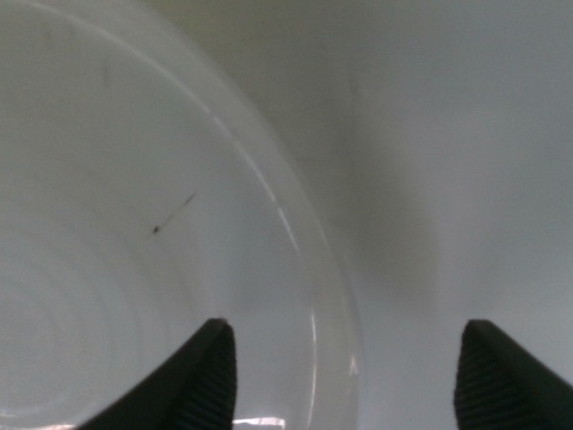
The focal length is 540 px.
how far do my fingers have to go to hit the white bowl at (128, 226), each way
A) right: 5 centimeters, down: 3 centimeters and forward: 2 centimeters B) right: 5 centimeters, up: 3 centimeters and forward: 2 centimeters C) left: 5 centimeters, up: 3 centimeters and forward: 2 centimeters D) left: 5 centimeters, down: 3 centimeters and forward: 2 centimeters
C

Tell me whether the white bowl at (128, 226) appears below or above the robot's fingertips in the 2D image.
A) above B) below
A

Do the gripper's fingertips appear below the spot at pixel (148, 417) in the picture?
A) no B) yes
A

